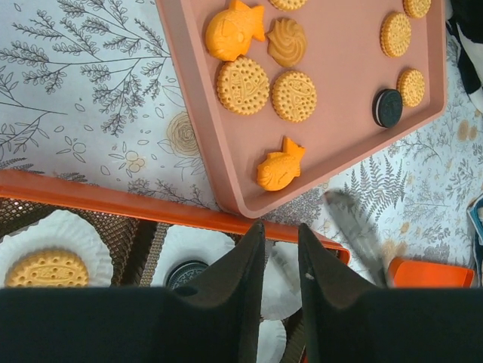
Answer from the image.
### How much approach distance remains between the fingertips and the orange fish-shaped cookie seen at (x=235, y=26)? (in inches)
7.0 inches.

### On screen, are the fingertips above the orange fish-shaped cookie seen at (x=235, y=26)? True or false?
False.

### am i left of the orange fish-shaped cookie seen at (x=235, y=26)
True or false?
False.

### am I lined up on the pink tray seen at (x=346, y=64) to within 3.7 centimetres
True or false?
False.

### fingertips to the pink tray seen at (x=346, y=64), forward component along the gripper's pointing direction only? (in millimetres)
246 millimetres.

